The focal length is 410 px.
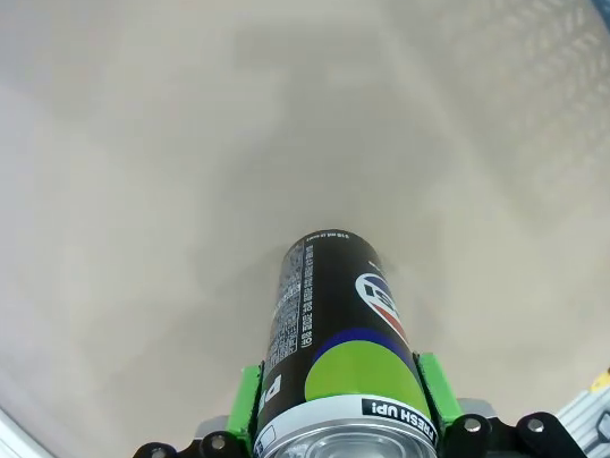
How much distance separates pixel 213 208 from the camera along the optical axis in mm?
230

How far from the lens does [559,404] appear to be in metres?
0.287

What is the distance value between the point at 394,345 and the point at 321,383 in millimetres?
33

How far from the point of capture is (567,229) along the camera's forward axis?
0.245 meters

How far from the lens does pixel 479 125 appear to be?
226mm

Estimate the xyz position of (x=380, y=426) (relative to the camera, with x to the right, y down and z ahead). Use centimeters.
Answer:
(1.9, 4.9, 9.3)

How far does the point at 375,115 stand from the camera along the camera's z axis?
8.75 inches

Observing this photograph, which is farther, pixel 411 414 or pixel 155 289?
pixel 155 289

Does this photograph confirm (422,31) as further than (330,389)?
Yes

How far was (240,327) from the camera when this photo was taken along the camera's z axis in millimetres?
250

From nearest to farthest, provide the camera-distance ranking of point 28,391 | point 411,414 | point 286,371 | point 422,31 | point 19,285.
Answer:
1. point 411,414
2. point 286,371
3. point 422,31
4. point 19,285
5. point 28,391

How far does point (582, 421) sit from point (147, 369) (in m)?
0.603

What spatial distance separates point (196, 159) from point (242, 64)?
0.058 m

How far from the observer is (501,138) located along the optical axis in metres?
0.228

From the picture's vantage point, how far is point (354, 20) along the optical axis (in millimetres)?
208

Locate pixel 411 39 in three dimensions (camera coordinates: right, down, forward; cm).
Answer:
(5.8, -10.9, 21.2)

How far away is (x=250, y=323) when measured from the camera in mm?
250

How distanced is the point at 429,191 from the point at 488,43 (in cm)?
9.9

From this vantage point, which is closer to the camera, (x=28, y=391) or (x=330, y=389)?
(x=330, y=389)

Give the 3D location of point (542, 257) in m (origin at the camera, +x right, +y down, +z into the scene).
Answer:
(0.163, 0.017, 0.249)

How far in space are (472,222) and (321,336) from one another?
0.155 m

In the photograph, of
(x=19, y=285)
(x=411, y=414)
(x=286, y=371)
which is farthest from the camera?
(x=19, y=285)

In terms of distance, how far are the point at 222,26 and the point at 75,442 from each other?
325mm
